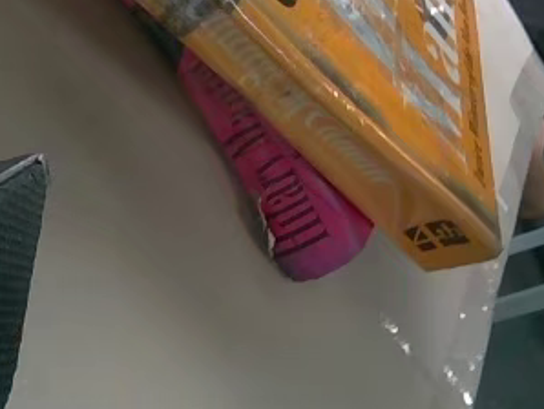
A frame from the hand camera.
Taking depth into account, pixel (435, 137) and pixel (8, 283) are 150 mm apart.
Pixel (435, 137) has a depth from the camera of 210 mm.
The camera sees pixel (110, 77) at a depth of 177 mm.
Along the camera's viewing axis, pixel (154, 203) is 175 mm out.
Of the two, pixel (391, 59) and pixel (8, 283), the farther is pixel (391, 59).
